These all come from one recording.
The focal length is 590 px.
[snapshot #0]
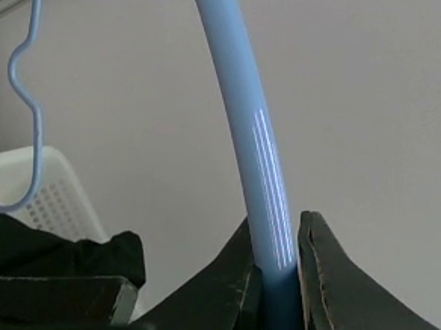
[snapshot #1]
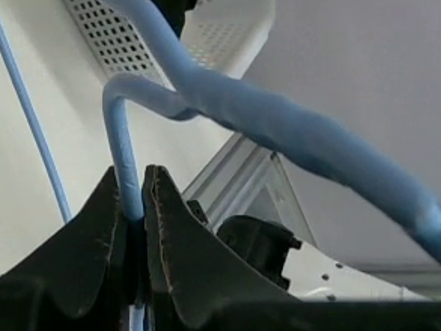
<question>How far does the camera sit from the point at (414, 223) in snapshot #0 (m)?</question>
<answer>0.768 meters.</answer>
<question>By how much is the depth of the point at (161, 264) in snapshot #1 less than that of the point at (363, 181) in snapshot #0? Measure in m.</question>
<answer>0.700 meters.</answer>
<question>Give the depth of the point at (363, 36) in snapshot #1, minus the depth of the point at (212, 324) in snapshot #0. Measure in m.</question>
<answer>0.659 meters.</answer>
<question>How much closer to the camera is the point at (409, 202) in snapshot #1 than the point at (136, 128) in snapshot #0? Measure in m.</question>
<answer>0.803 meters.</answer>
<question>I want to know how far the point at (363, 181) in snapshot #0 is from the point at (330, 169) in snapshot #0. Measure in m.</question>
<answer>0.048 meters.</answer>
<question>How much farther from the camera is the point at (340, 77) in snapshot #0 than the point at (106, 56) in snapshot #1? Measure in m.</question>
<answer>0.213 meters.</answer>
